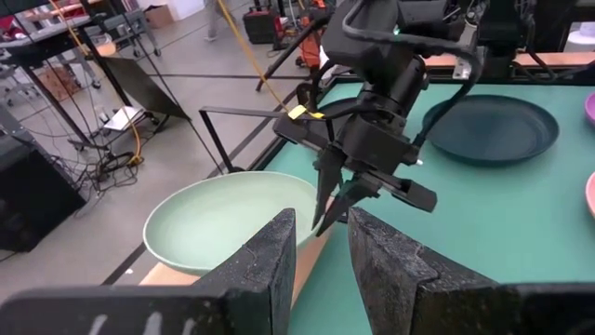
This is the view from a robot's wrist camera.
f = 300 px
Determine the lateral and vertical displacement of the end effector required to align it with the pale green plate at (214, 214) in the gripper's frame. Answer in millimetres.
left 118, down 125
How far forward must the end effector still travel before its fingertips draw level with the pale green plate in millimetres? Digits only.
238
